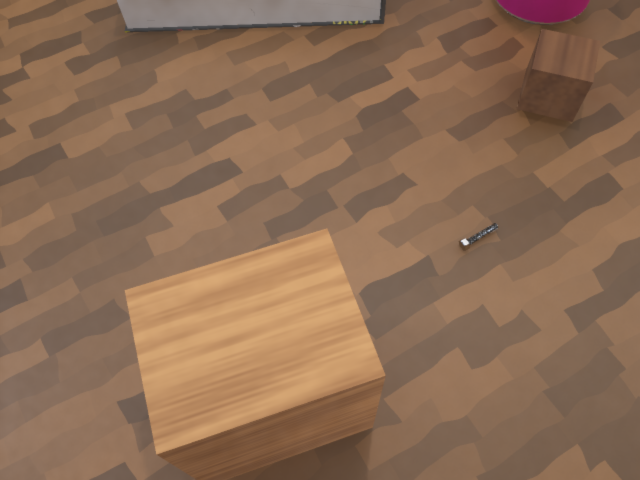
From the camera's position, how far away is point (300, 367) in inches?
6.49

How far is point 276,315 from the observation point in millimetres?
173

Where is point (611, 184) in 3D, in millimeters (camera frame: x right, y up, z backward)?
(133, 25, -273)

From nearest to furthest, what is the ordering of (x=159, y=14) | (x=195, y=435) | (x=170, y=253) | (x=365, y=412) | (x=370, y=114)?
(x=195, y=435)
(x=365, y=412)
(x=170, y=253)
(x=370, y=114)
(x=159, y=14)

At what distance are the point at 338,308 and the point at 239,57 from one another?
0.631 feet

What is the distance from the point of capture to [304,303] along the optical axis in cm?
17.4

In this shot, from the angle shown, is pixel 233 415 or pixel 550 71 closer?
pixel 233 415

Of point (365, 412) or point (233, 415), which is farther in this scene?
point (365, 412)

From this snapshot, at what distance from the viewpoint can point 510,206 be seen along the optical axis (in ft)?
0.88

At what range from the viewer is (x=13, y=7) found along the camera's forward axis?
0.34 meters

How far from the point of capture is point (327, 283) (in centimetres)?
17.7

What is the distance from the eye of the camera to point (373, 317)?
0.24 m

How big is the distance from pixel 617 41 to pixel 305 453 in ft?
0.87

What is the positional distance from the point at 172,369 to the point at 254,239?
0.10 m

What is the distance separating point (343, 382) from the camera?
0.534 feet

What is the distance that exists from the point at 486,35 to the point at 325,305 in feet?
0.70

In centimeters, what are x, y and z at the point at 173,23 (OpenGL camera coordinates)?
(-8.0, 11.9, -32.7)
